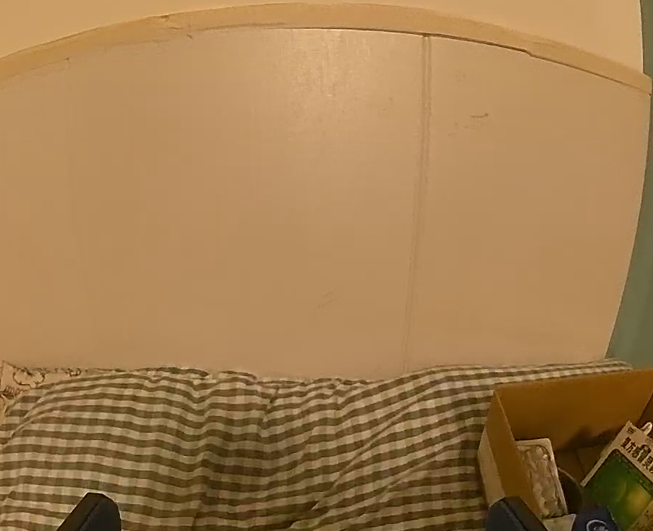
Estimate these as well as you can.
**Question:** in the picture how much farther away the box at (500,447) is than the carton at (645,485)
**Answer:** It's 7.6 cm deeper.

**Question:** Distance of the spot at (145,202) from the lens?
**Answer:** Approximately 45.6 cm.

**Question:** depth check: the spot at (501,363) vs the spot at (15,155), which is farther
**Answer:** The more distant is the spot at (501,363).

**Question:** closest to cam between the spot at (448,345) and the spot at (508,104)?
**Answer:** I'd say the spot at (508,104).

